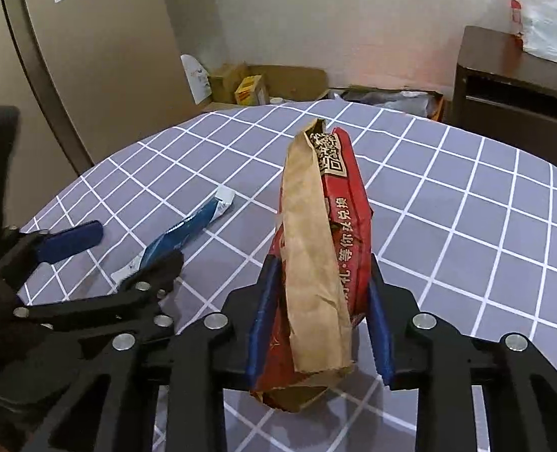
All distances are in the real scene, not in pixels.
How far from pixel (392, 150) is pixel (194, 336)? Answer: about 206 millimetres
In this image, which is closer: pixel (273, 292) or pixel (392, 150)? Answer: pixel (273, 292)
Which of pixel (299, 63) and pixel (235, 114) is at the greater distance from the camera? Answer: pixel (299, 63)
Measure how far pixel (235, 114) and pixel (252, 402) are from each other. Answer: about 268 millimetres
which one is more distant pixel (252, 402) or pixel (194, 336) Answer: pixel (252, 402)
